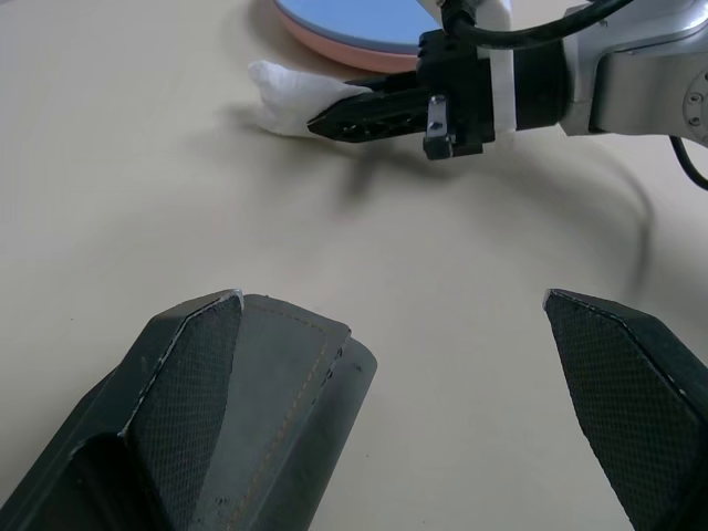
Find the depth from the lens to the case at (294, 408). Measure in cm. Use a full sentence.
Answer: The distance between the lens and the case at (294, 408) is 14.1 cm.
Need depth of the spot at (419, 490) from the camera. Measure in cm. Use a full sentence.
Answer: The z-distance from the camera to the spot at (419, 490) is 16.1 cm.
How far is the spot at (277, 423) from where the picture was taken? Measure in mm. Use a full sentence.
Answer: The spot at (277, 423) lies at roughly 138 mm from the camera.
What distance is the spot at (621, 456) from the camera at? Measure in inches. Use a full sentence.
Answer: The camera is separated from the spot at (621, 456) by 2.9 in.
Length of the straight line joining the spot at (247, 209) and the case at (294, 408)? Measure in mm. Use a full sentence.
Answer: distance from the spot at (247, 209) to the case at (294, 408) is roughly 132 mm
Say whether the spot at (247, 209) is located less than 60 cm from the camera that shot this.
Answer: Yes.
